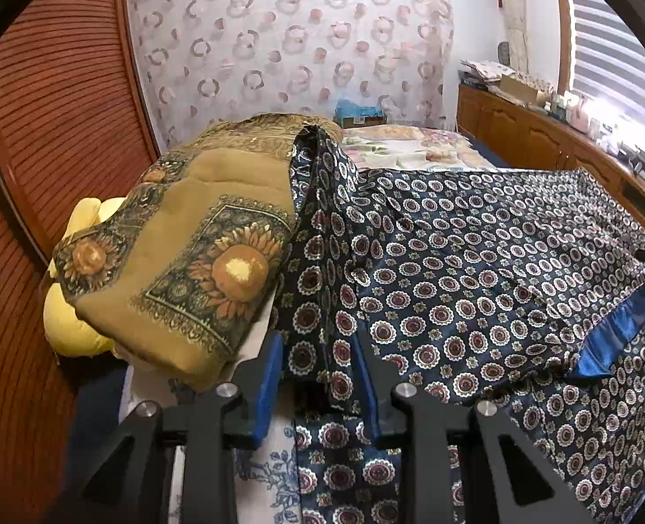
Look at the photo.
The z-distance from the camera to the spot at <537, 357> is 12.9 centimeters.
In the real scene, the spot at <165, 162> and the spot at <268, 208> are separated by 14.6 centimeters, point to point.
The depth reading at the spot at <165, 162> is 22.1 centimeters.
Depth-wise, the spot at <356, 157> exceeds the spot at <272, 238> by 87.6 centimeters.
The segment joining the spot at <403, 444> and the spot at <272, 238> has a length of 12.5 centimeters.
